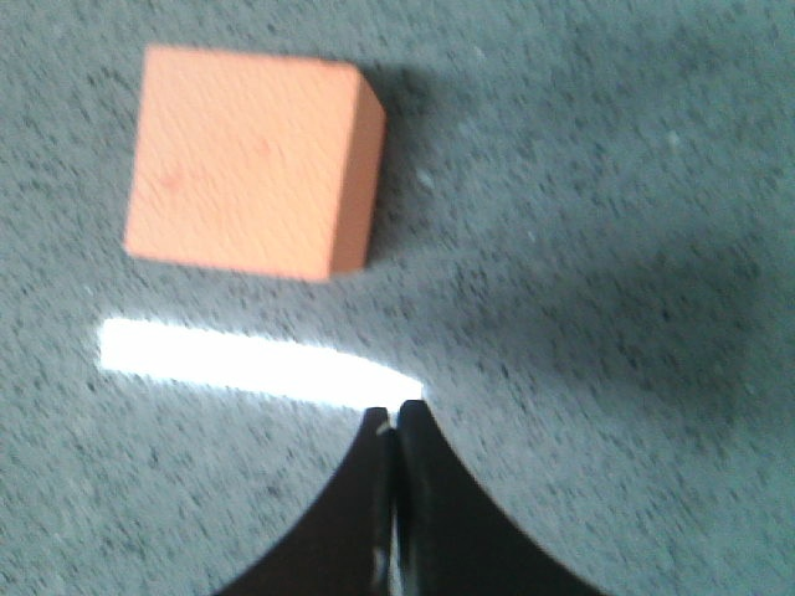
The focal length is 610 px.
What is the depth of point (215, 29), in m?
0.23
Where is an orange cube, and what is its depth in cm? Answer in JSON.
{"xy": [257, 152], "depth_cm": 16.8}
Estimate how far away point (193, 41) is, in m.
0.23
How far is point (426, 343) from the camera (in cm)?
22.8
